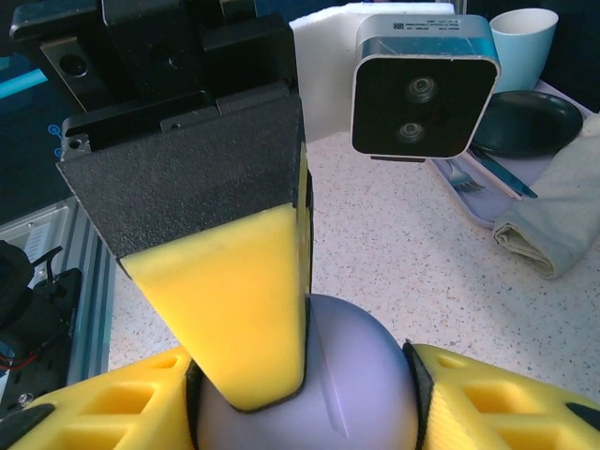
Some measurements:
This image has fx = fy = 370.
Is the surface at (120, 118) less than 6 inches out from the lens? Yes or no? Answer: yes
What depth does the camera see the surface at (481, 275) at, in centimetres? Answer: About 38.2 centimetres from the camera.
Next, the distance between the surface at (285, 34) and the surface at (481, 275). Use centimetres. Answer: Straight line: 35.9 centimetres.
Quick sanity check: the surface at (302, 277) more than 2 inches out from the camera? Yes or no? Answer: yes
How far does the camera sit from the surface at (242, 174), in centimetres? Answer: Around 7.6 centimetres.
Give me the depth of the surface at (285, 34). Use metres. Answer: Looks like 0.096 metres.
